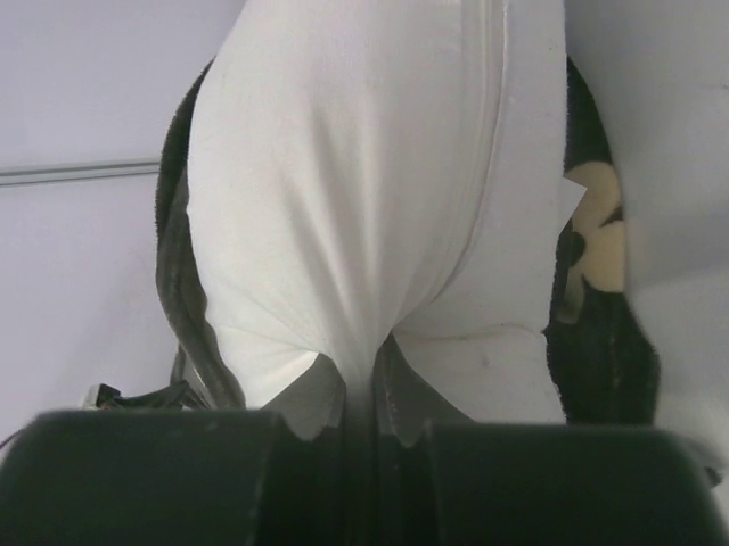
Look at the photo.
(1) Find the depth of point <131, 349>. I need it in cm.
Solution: 90.3 cm
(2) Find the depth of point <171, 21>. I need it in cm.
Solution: 67.2 cm
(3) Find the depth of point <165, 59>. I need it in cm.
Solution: 74.4 cm
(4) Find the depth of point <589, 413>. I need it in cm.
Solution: 28.6 cm
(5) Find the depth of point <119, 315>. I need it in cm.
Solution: 90.8 cm
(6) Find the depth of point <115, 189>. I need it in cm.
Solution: 96.9 cm
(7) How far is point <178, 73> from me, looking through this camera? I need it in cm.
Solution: 78.2 cm
